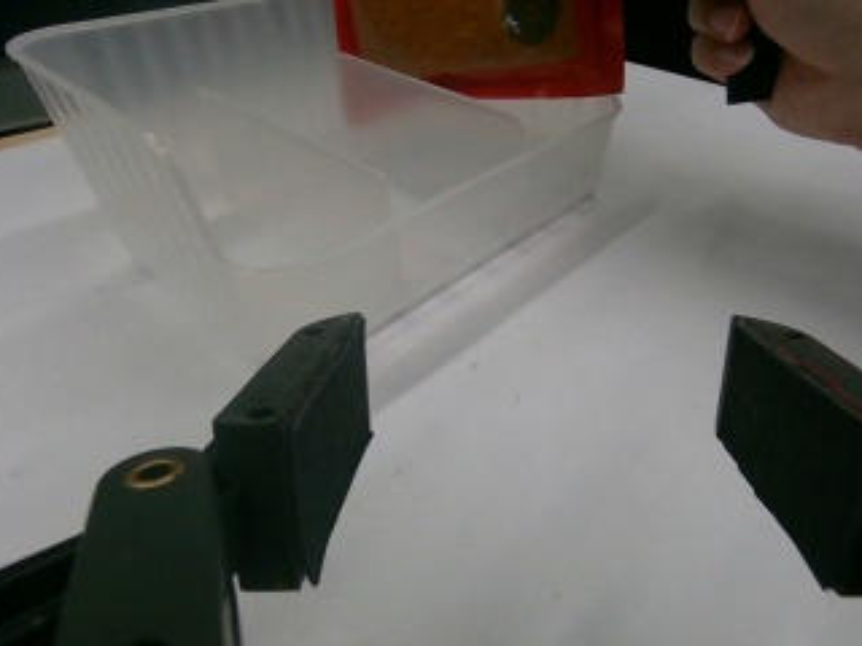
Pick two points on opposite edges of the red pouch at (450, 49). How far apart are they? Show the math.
True size: about 14.6 cm
Endpoints: (343, 49), (623, 49)
Size in pixels = 623 - 343 = 280 px
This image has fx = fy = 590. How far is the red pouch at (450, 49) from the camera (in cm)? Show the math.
Depth = focal length * true size / size in pixels = 590 * 14.6 / 280 = 30.8 cm
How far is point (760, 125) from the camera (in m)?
0.434
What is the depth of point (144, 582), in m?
0.049
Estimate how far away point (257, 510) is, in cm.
6.7
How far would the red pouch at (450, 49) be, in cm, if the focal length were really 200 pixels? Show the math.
Depth = focal length * true size / size in pixels = 200 * 14.6 / 280 = 10.4 cm
